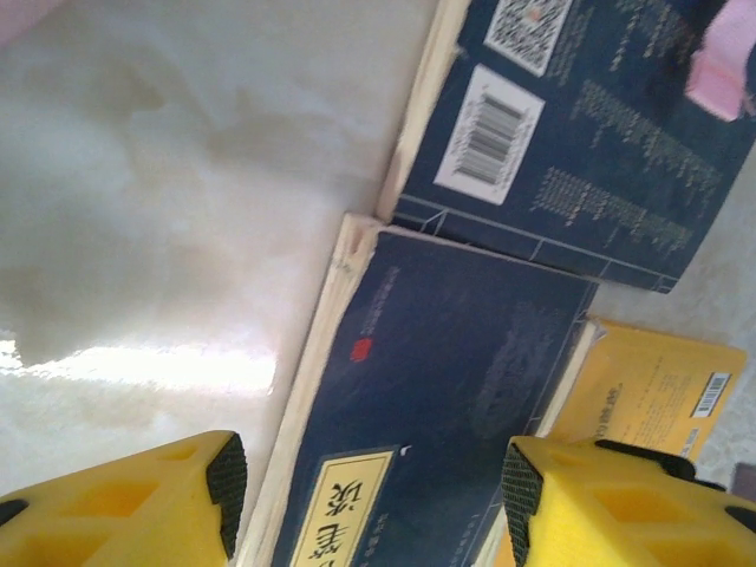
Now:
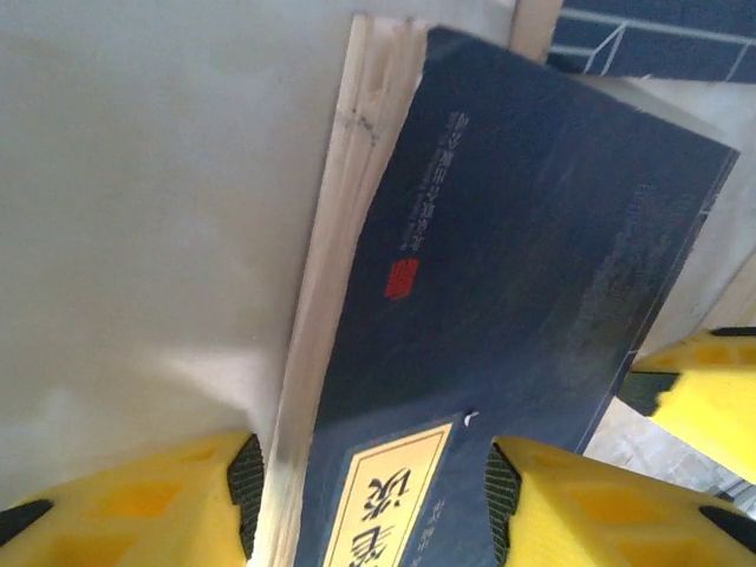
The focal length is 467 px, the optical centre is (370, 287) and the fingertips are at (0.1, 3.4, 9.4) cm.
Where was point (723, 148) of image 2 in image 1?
[583, 281]
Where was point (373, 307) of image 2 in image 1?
[343, 365]
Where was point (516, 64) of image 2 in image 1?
[424, 244]
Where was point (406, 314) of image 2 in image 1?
[363, 371]
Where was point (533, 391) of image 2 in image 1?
[453, 437]
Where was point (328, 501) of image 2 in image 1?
[305, 492]
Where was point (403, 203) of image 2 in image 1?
[363, 309]
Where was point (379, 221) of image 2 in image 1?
[350, 317]
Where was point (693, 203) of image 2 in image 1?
[567, 315]
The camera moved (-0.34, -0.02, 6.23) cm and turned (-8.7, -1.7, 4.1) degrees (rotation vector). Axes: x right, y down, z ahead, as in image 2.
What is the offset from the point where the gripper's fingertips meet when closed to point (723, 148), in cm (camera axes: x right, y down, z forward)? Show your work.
In image 1: (583, 281)
Lens distortion: small
Without the rotation = (583, 281) rotated by (8.7, 1.7, -4.1) degrees = (600, 193)
Shift in x = 600 − 723 = -123 px
Pixels from centre = 600 − 370 = 230 px
Depth = (focal length × move right − pixels from centre × move ahead) / shift = (467 × (-0.34) − 230 × 6.23) / (-123) = (-158.78 − 1432.9) / (-123) = -1591.68 / (-123) = 12.9 cm
Right of the camera ≈ 9.9 cm
Down from the camera ≈ -3.9 cm
Offset = (right, down, depth) − fingertips = (9.9, -3.9, 12.9) − (0.1, 3.4, 9.4) = (9.8, -7.3, 3.5) cm
Between the fingers? no
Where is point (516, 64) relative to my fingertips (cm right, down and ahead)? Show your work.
In image 1: (424, 244)
Lens distortion: small
Without the rotation = (424, 244) rotated by (8.7, 1.7, -4.1) degrees = (434, 166)
Shift in y = 166 − 64 = 102 px
Pixels from centre = 166 − 287 = -121 px
Depth = (focal length × move down − pixels from centre × move ahead) / shift = (467 × (-0.02) − (-121) × 6.23) / 102 = (-9.34 − (-753.83)) / 102 = 744.49 / 102 = 7.3 cm
Right of the camera = (x − centre x) × depth / focal length = (516 − 370) × 7.3 / 467 = 2.3 cm
Down from the camera = (y − centre y) × depth / focal length = (64 − 287) × 7.3 / 467 = -3.5 cm
Offset = (right, down, depth) − fingertips = (2.3, -3.5, 7.3) − (0.1, 3.4, 9.4) = (2.2, -6.9, -2.1) cm
Between the fingers? no
